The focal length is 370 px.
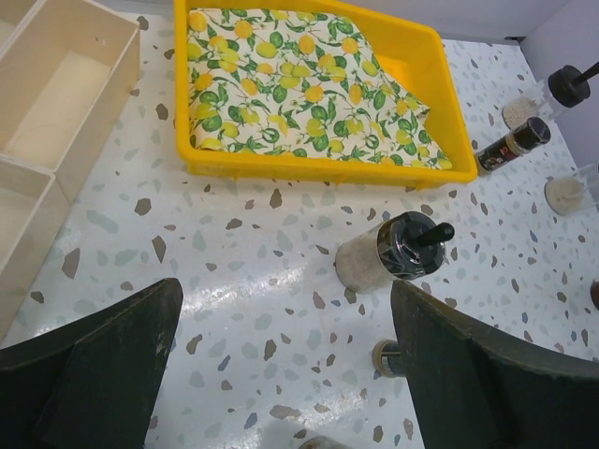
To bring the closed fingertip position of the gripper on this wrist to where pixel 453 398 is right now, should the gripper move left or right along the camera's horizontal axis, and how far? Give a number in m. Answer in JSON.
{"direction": "right", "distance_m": 0.044}

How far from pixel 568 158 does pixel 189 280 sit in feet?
2.361

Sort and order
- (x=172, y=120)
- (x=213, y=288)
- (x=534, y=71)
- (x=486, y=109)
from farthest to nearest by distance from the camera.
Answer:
1. (x=534, y=71)
2. (x=486, y=109)
3. (x=172, y=120)
4. (x=213, y=288)

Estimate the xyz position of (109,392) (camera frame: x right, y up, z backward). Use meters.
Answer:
(-0.050, -0.042, -0.092)

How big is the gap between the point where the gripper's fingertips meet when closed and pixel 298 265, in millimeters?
256

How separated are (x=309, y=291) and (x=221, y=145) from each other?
0.594 feet

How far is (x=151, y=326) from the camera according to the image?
0.118m

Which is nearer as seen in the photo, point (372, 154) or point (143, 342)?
point (143, 342)

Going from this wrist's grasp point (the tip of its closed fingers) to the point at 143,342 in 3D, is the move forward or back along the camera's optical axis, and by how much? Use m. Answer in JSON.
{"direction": "back", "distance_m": 0.036}

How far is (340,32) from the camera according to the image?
442 millimetres

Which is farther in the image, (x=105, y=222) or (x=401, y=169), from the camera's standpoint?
(x=401, y=169)

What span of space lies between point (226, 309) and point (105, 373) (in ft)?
0.898

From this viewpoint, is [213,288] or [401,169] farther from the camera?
[401,169]

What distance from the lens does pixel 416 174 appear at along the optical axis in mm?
429

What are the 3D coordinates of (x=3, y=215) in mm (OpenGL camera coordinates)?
(-258, 10, -308)

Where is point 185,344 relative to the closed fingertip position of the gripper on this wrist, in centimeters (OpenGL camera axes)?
(-10.2, -8.4, -18.7)

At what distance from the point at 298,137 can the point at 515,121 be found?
16.90 inches

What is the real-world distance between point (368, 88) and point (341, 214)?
161 mm

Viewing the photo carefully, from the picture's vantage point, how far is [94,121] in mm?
314

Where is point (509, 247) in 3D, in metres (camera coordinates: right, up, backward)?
(0.307, -0.030, -0.544)

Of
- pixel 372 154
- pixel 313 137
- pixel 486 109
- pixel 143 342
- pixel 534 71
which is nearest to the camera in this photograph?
pixel 143 342

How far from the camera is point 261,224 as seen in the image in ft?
1.318

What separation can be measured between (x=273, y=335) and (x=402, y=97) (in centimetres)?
37.6

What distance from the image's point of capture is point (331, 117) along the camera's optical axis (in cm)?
43.7

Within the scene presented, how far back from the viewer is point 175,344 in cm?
33.2

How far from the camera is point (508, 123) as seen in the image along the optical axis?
25.00 inches

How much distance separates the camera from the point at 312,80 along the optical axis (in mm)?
435
